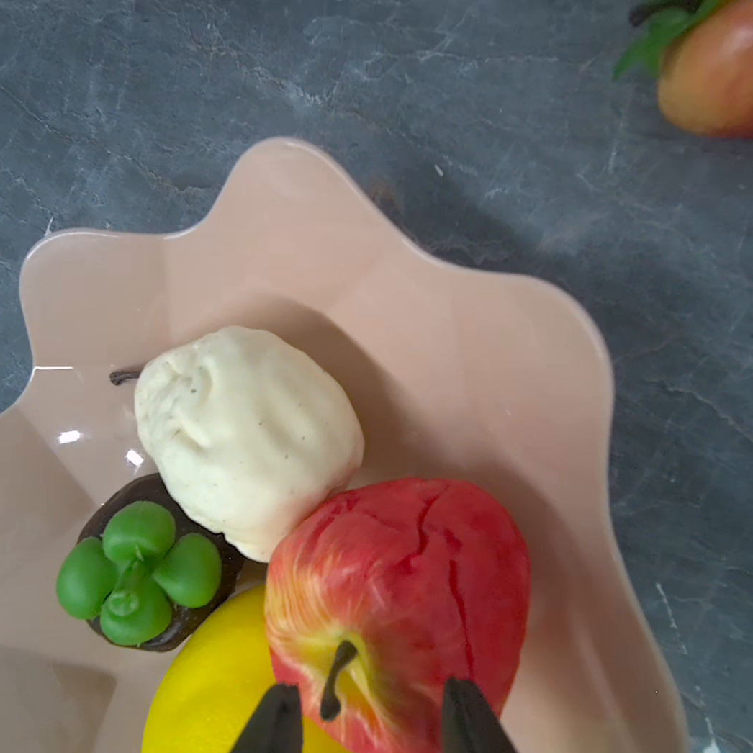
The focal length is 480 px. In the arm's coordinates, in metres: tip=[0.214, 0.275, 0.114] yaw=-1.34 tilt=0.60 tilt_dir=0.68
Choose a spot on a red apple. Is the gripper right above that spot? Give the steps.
Red apple: at (404, 584)
Where the gripper would land: (379, 678)
Gap right in the image ≈ 0.005 m
Gap up in the image ≈ 0.018 m
Image right, in the arm's axes = (cos(yaw), sin(yaw)) = (cos(-1.34), sin(-1.34)) = (0.229, -0.973)
Image up, in the arm's axes = (-sin(yaw), cos(yaw)) = (0.973, 0.229)
Move = gap right × image right + gap up × image up = 0.005 × (0.229, -0.973) + 0.018 × (0.973, 0.229) = (0.019, -0.001) m
Target = tip + move = (0.214, 0.275) + (0.019, -0.001) = (0.233, 0.274) m
Distance to move = √(0.019² + (-0.001)²) = 0.019 m
Lined up (within 0.02 m)? 0.019 < 0.02, so yes
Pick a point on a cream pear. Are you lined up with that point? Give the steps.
Cream pear: at (246, 434)
Where the gripper would land: (379, 678)
Gap right in the image ≈ -0.043 m
Gap up in the image ≈ 0.051 m
Image right, in the arm's axes = (cos(yaw), sin(yaw)) = (cos(-1.34), sin(-1.34)) = (0.229, -0.973)
Image up, in the arm's axes = (-sin(yaw), cos(yaw)) = (0.973, 0.229)
Move = gap right × image right + gap up × image up = -0.043 × (0.229, -0.973) + 0.051 × (0.973, 0.229) = (0.040, 0.054) m
Target = tip + move = (0.214, 0.275) + (0.040, 0.054) = (0.254, 0.329) m
Distance to move = √(0.040² + 0.054²) = 0.067 m
Lined up (within 0.02 m)? 0.067 ≥ 0.02, so no
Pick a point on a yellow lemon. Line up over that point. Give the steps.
Yellow lemon: at (209, 718)
Where the gripper would land: (379, 678)
Gap right in the image ≈ -0.059 m
Gap up in the image ≈ -0.027 m
Image right, in the arm's axes = (cos(yaw), sin(yaw)) = (cos(-1.34), sin(-1.34)) = (0.229, -0.973)
Image up, in the arm's axes = (-sin(yaw), cos(yaw)) = (0.973, 0.229)
Move = gap right × image right + gap up × image up = -0.059 × (0.229, -0.973) + (-0.027) × (0.973, 0.229) = (-0.040, 0.051) m
Target = tip + move = (0.214, 0.275) + (-0.040, 0.051) = (0.174, 0.326) m
Distance to move = √((-0.040)² + 0.051²) = 0.065 m
Lined up before the move (within 0.02 m)? 0.065 ≥ 0.02, so no
